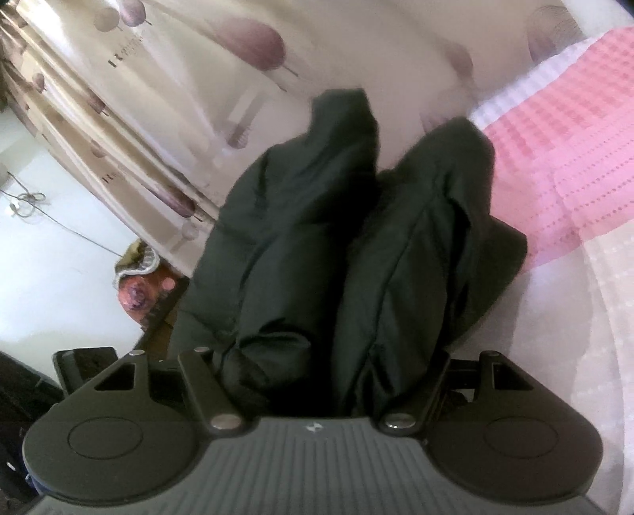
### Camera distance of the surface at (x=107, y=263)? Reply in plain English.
The surface at (x=107, y=263) lies at roughly 1.351 meters from the camera.

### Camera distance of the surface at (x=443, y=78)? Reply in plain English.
The surface at (x=443, y=78) lies at roughly 0.369 meters from the camera.

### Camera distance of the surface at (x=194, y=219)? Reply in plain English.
The surface at (x=194, y=219) lies at roughly 0.848 meters from the camera.

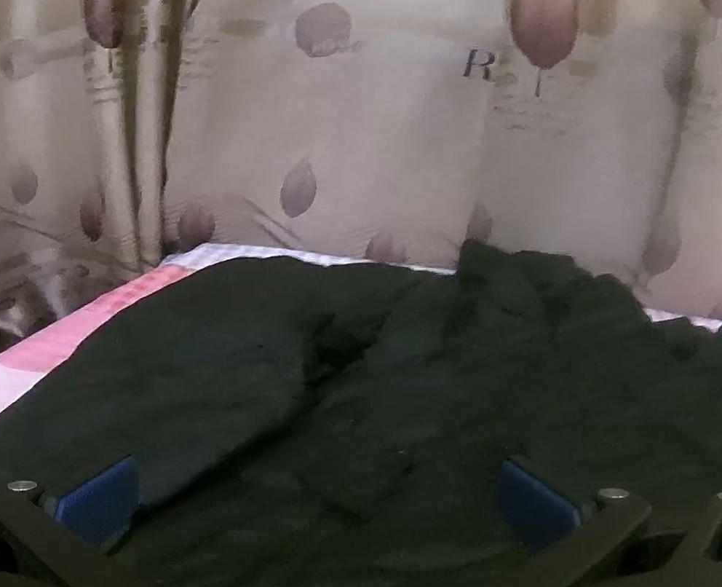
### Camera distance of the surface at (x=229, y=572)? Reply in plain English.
The surface at (x=229, y=572) lies at roughly 0.230 meters from the camera.

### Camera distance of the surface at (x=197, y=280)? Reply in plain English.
The surface at (x=197, y=280) lies at roughly 0.436 meters from the camera.

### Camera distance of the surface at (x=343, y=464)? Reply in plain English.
The surface at (x=343, y=464) lies at roughly 0.318 meters from the camera.

